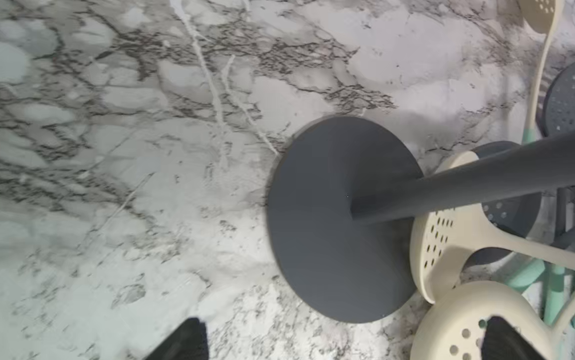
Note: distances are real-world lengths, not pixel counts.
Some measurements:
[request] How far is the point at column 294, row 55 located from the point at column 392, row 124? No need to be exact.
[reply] Roughly 4in in a straight line.
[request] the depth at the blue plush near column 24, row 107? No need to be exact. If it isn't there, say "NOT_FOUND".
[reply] NOT_FOUND
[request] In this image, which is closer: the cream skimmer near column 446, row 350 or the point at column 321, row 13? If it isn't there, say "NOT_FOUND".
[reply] The cream skimmer near column 446, row 350 sits closer.
